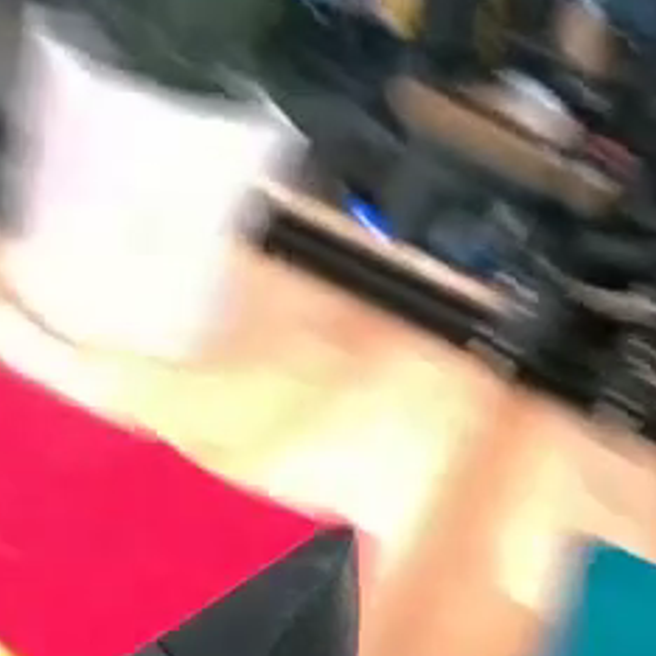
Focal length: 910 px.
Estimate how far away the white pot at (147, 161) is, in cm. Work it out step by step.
Physical span ~ 13.0 cm
Edge pixels: (13, 159), (245, 249)
Apparent span = sqrt((245 - 13)**2 + (249 - 159)**2) = 249 px
Depth = focal length * physical span / apparent span = 910 * 13.0 / 249 = 47.5 cm
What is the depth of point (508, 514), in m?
0.534
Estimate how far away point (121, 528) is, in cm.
37.3
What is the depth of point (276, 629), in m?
0.076
